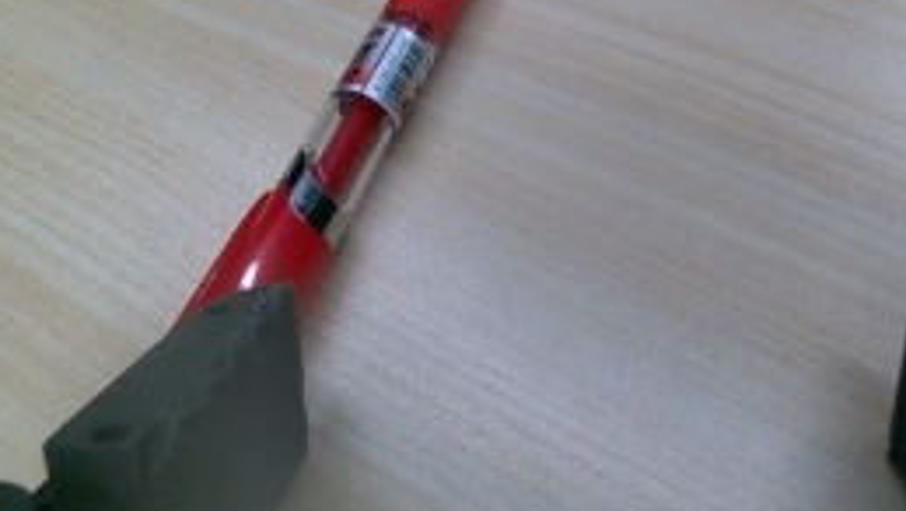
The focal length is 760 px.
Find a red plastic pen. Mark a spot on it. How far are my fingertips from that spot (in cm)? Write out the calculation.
Where the fingertips would meet: at (590, 327), depth ≈ 11.2 cm
Red plastic pen: at (358, 127), depth ≈ 11.8 cm
Forward = object depth - fingertip depth = 11.8 - 11.2 = 0.6 cm
Right of the fingertips ≈ -3.5 cm
Down from the fingertips ≈ -3.1 cm
Total distance = √(forward² + right² + down²) = √(0.6² + (-3.5)² + (-3.1)²) = 4.7 cm
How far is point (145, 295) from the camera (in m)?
0.114
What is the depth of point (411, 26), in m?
0.126
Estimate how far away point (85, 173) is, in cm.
12.5
